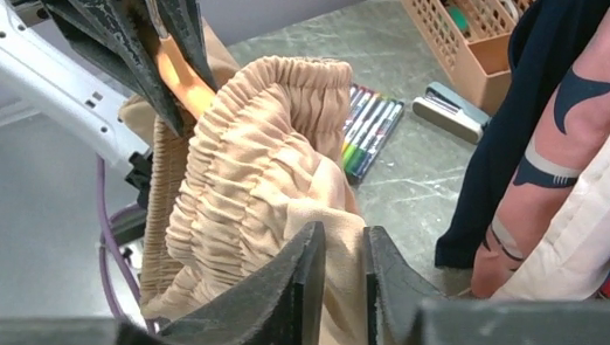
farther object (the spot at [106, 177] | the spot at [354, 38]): the spot at [354, 38]
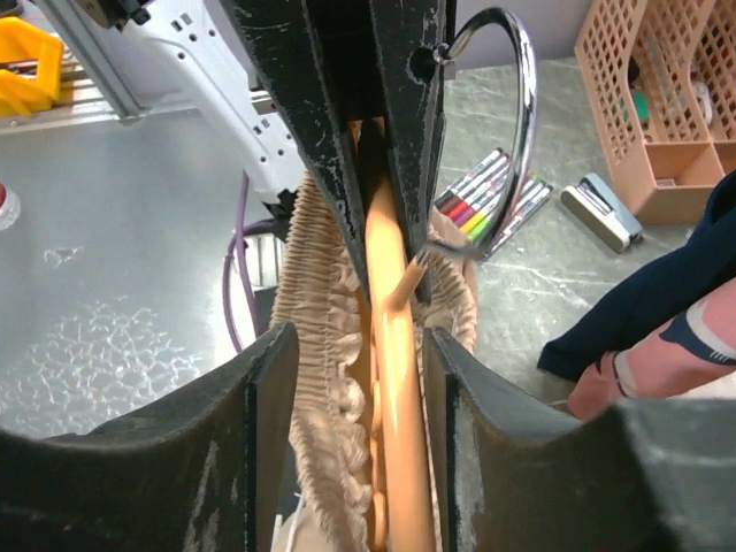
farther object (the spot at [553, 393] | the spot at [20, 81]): the spot at [20, 81]
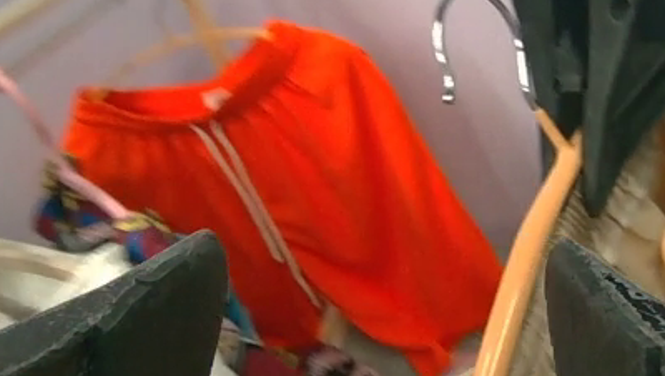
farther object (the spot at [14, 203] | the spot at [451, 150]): the spot at [451, 150]
